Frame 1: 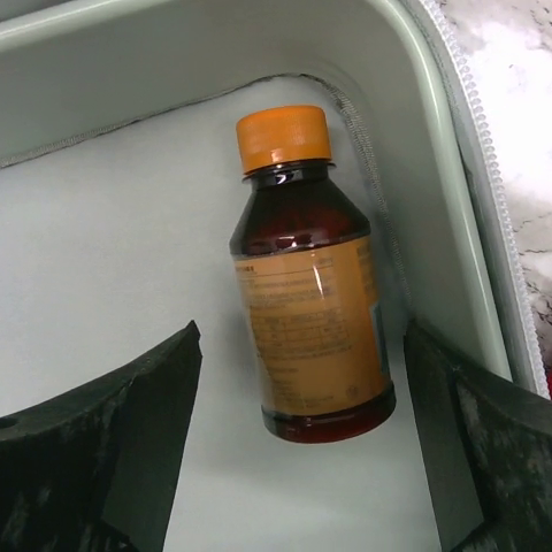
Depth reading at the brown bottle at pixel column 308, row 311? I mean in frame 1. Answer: The depth is 127 millimeters.
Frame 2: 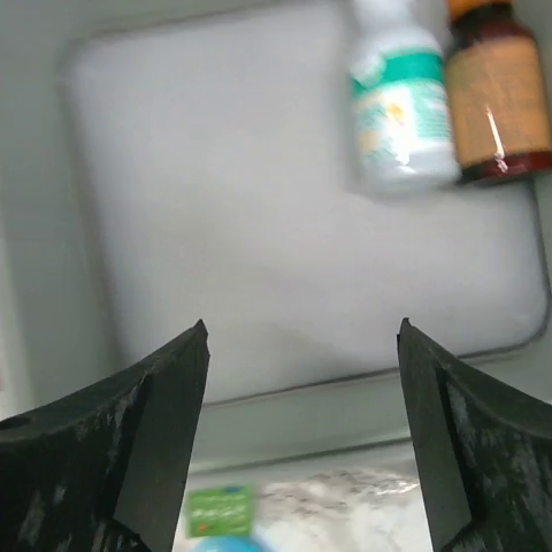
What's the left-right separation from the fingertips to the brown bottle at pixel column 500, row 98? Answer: That's 84 millimeters to the right.
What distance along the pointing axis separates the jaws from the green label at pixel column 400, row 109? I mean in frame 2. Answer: 98 millimeters forward.
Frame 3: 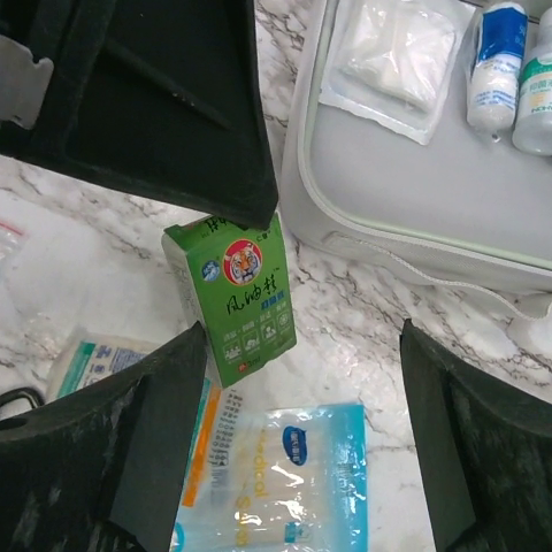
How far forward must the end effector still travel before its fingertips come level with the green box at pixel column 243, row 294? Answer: Close to 9 millimeters.
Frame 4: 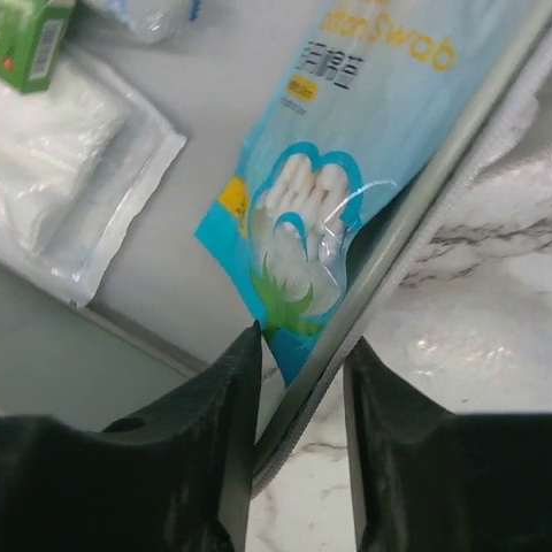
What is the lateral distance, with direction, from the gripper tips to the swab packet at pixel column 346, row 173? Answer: 13 millimeters to the right, more or less.
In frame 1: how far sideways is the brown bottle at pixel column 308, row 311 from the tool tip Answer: Something like 3 millimeters to the right.
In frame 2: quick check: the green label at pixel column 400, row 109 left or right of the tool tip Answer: That's right.
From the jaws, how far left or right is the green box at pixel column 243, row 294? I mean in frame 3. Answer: 19 millimeters to the left, roughly.
